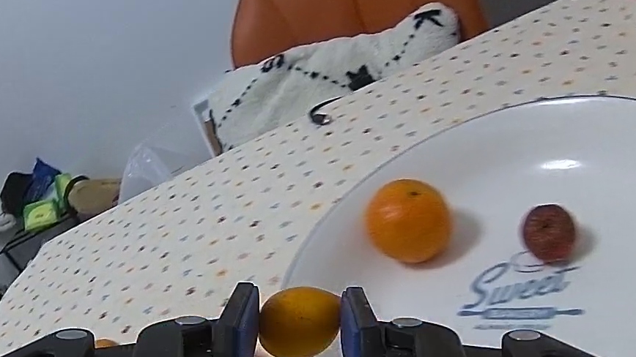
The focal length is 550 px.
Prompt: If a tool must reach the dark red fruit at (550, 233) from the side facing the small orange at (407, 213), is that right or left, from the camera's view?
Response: left

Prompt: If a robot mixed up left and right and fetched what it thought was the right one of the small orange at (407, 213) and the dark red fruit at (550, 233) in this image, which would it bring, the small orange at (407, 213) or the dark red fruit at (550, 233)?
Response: the small orange

